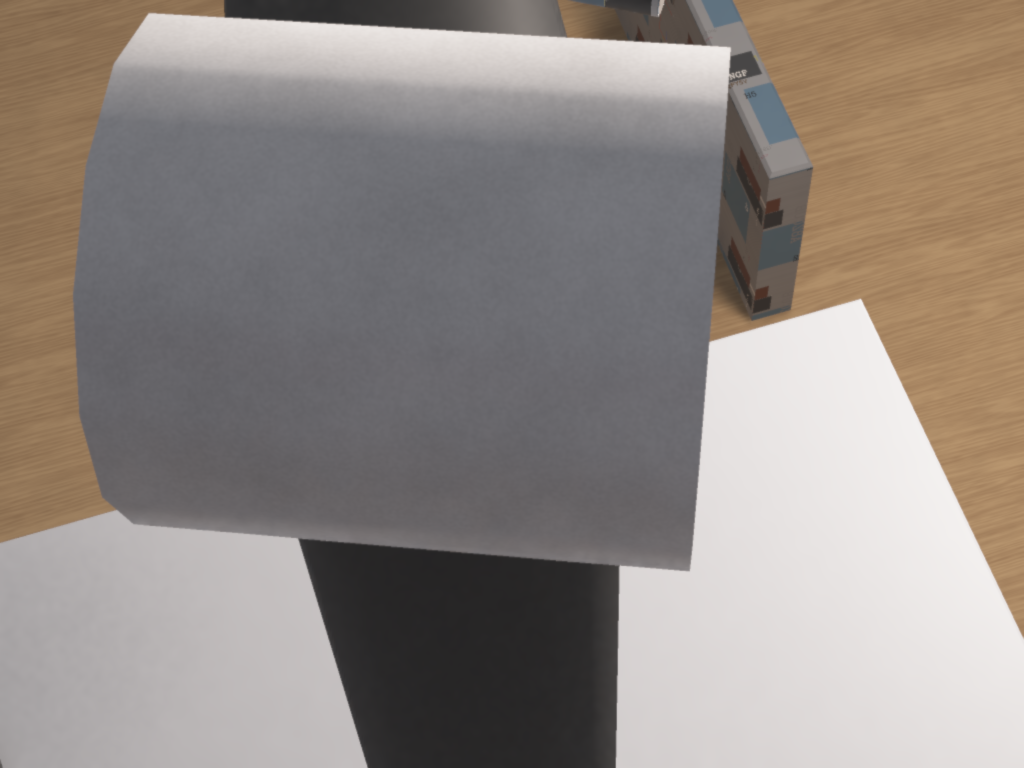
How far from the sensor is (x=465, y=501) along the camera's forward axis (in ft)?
1.014

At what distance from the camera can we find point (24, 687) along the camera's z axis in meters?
0.938

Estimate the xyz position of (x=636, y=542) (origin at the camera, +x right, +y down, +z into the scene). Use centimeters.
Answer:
(2.1, 2.6, 31.2)

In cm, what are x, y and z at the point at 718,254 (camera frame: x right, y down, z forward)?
(23.8, -14.9, 217.0)

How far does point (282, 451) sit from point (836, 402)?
726mm

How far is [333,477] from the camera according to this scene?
309 millimetres

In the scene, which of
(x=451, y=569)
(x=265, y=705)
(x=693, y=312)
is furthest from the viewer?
(x=265, y=705)

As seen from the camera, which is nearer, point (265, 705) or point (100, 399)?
point (100, 399)

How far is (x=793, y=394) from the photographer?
100.4 cm

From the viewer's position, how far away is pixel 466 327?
29.2cm

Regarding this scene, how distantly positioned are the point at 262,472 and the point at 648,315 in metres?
0.070

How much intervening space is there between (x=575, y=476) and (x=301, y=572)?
0.678 metres

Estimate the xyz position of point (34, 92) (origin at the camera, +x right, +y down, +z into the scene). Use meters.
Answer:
(-0.592, -0.361, 2.336)

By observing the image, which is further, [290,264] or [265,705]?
[265,705]

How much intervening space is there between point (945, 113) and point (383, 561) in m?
2.009

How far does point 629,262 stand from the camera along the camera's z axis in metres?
0.290

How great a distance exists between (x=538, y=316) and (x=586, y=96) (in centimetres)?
3.8

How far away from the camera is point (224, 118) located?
0.991 feet

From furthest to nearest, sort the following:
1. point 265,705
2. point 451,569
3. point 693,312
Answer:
point 265,705 → point 451,569 → point 693,312

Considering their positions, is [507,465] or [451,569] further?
[451,569]

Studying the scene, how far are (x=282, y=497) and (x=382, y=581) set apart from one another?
0.187ft

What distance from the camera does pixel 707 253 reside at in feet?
0.948

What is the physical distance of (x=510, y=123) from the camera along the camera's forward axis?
0.981 feet
